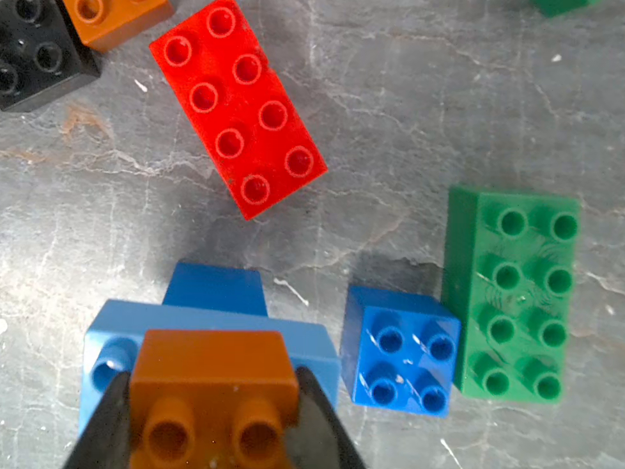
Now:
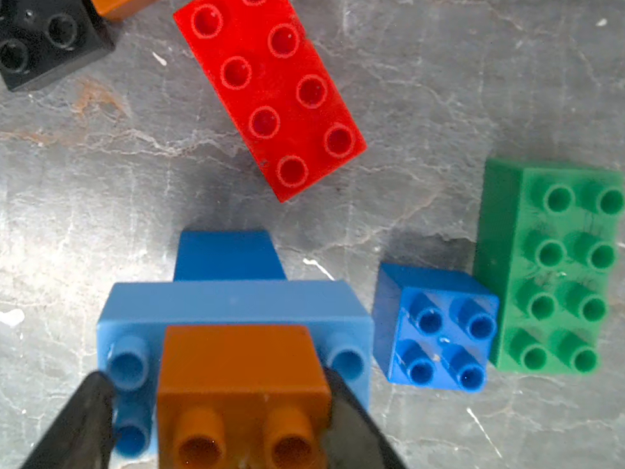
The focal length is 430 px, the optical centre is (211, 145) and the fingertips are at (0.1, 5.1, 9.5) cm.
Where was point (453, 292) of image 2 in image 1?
[415, 313]
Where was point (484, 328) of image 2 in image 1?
[445, 350]
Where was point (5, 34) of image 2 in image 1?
out of view
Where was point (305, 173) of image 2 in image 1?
[267, 192]
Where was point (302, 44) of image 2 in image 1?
[264, 72]
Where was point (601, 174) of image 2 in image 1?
[557, 200]
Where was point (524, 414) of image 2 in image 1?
[500, 448]
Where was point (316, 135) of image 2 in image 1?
[278, 156]
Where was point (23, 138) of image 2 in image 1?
[14, 156]
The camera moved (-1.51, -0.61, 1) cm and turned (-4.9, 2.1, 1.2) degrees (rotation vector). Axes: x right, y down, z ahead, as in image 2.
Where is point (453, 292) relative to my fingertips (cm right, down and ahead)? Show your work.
Match in image 1: (415, 313)
Lens distortion: small
Without the rotation = (415, 313) rotated by (4.9, -2.1, -1.2) degrees = (394, 266)
Disparity in x = 394 - 453 = -59 px
Pixels from centre = 394 - 211 = 183 px
Depth = (focal length * move right - pixels from centre * move ahead) / disparity = (430 * (-1.51) - 183 * 1) / (-59) = (-649.3 - 183) / (-59) = -832.3 / (-59) = 14.1 cm
Right of the camera: about 8.0 cm
Down from the camera: about 4.5 cm
From the fingertips = (right, down, depth) - fingertips = (8.0, 4.5, 14.1) - (0.1, 5.1, 9.5) = (7.9, -0.6, 4.6) cm
Between the fingers? no
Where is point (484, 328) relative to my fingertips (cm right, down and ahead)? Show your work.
Match in image 1: (445, 350)
Lens distortion: small
Without the rotation = (445, 350) rotated by (4.9, -2.1, -1.2) degrees = (421, 299)
Disparity in x = 421 - 484 = -63 px
Pixels from centre = 421 - 211 = 210 px
Depth = (focal length * move right - pixels from centre * move ahead) / disparity = (430 * (-1.51) - 210 * 1) / (-63) = (-649.3 - 210) / (-63) = -859.3 / (-63) = 13.6 cm
Right of the camera: about 8.6 cm
Down from the camera: about 5.4 cm
From the fingertips = (right, down, depth) - fingertips = (8.6, 5.4, 13.6) - (0.1, 5.1, 9.5) = (8.5, 0.3, 4.1) cm
Between the fingers? no
